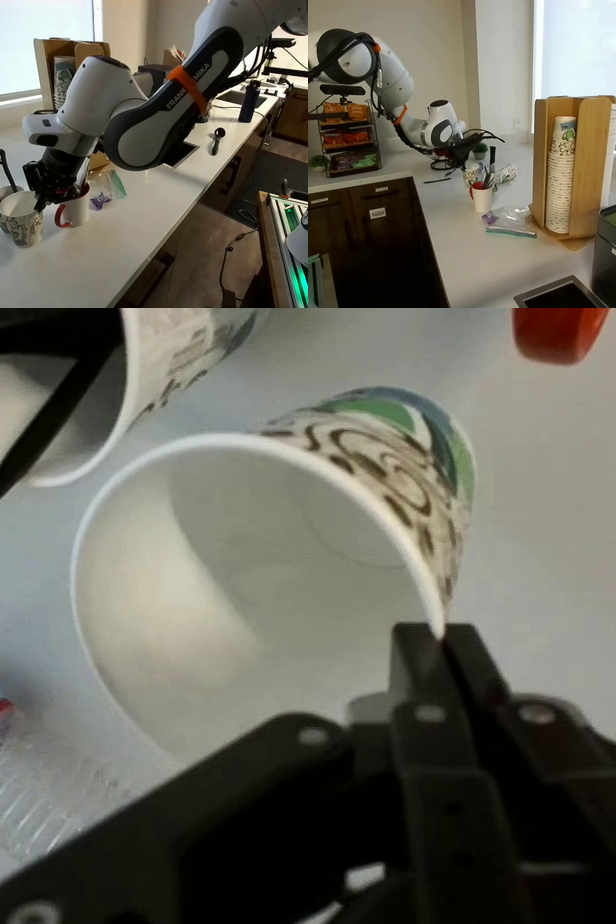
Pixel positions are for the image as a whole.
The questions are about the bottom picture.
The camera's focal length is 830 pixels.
Tell me how far into the scene point (x=580, y=595) sits, measured from the camera. No need to be exact. Answer: 0.31 m
Of point (x=460, y=382) and point (x=137, y=497), which one is farther from the camera? Answer: point (x=460, y=382)
how far apart point (x=553, y=501) and point (x=159, y=357)
No need to be exact. Answer: 0.15 m
what depth is point (x=159, y=357) at
No need to be exact. Answer: 0.22 m
